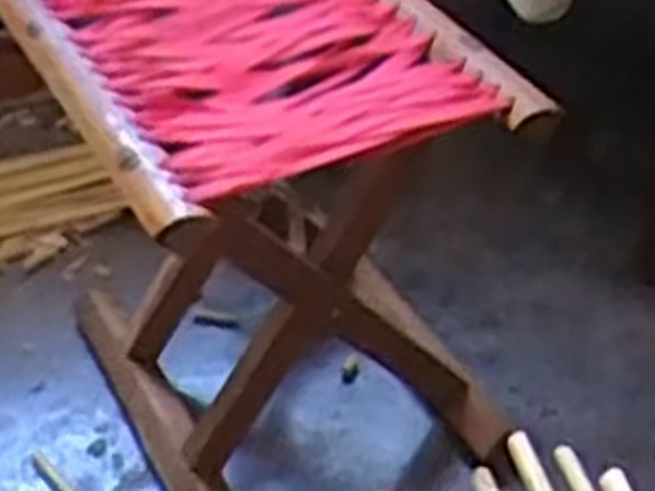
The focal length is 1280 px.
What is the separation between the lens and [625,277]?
40.88 inches

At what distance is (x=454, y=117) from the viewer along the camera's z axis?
2.439 ft

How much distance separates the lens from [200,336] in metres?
1.053

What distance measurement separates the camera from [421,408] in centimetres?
94.2

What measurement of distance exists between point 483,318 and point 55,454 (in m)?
0.351

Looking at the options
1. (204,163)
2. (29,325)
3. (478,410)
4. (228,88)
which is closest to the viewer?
(204,163)

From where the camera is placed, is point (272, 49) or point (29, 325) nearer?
point (272, 49)

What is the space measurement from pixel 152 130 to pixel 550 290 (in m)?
0.409

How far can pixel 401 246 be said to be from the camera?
110.9 cm

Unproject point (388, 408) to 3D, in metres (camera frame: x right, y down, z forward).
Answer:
(0.046, 0.123, 0.962)

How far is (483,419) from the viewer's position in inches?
36.38

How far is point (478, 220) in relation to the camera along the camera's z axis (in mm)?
1095

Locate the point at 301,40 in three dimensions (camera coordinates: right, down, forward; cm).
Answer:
(-1.7, -13.3, 83.4)

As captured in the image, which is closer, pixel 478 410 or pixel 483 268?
pixel 478 410

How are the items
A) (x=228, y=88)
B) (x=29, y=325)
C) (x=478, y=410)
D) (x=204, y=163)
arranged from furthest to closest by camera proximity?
1. (x=29, y=325)
2. (x=478, y=410)
3. (x=228, y=88)
4. (x=204, y=163)

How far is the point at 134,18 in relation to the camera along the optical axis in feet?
2.807

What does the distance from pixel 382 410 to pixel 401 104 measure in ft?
0.963

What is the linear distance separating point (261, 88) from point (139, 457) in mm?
307

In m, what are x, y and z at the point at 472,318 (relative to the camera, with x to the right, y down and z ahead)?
(0.119, 0.061, 1.050)

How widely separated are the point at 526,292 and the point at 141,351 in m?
0.314

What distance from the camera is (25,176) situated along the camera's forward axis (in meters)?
1.155

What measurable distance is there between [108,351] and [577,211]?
1.318 ft

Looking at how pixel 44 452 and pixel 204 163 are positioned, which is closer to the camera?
pixel 204 163
